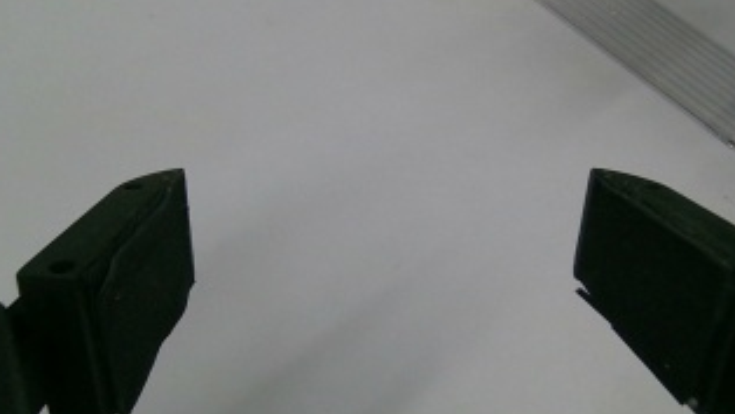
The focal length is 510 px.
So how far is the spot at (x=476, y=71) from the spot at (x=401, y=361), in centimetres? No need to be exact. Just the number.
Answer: 18
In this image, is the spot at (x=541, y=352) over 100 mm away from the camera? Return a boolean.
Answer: true
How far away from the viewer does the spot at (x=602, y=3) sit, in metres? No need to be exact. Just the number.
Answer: 0.37
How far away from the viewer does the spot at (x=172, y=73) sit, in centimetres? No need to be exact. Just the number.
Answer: 25
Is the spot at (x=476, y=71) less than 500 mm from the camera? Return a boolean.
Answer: true
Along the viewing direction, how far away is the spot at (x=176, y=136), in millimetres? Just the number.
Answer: 234
